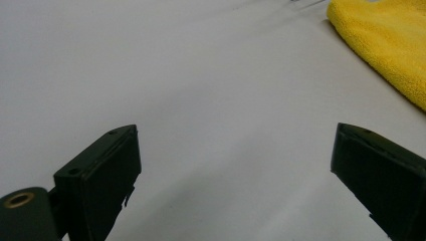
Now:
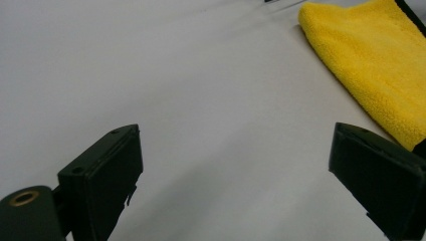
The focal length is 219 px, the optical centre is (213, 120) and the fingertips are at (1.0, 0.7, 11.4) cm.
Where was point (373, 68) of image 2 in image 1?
[407, 55]
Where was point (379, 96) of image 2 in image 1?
[417, 80]
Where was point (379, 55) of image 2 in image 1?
[411, 43]
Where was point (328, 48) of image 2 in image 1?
[360, 38]
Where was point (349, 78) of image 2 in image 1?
[384, 65]
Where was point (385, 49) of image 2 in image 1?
[417, 38]
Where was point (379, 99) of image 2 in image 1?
[418, 83]
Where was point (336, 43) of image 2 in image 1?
[367, 33]
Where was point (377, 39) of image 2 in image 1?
[407, 29]
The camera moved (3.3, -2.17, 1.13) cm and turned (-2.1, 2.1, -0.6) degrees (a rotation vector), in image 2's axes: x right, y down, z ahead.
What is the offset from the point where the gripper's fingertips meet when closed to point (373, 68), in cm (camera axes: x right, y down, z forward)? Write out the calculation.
Match in image 1: (407, 55)
Lens distortion: small
Corrected for the turn = (407, 55) rotated by (2.1, -2.1, 0.6) degrees = (396, 50)
Disparity in x = 396 - 373 = 23 px
Pixels from centre = 396 - 213 = 183 px
Depth = (focal length · move right - pixels from centre · move ahead) / disparity = (219 · 3.3 - 183 · 1.13) / 23 = (722.7 - 206.79) / 23 = 515.91 / 23 = 22.4 cm
Right of the camera ≈ 16.6 cm
Down from the camera ≈ -5.4 cm
From the fingertips = (right, down, depth) - fingertips = (16.6, -5.4, 22.4) - (1.0, 0.7, 11.4) = (15.6, -6.1, 11.0) cm
Between the fingers? no
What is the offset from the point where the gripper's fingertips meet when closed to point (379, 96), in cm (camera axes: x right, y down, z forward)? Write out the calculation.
Match in image 1: (417, 80)
Lens distortion: small
Corrected for the turn = (417, 80) rotated by (2.1, -2.1, 0.6) degrees = (404, 75)
Disparity in x = 404 - 379 = 25 px
Pixels from centre = 404 - 213 = 191 px
Depth = (focal length · move right - pixels from centre · move ahead) / disparity = (219 · 3.3 - 191 · 1.13) / 25 = (722.7 - 215.83) / 25 = 506.87 / 25 = 20.3 cm
Right of the camera ≈ 15.6 cm
Down from the camera ≈ -2.2 cm
From the fingertips = (right, down, depth) - fingertips = (15.6, -2.2, 20.3) - (1.0, 0.7, 11.4) = (14.6, -2.9, 8.9) cm
Between the fingers? no
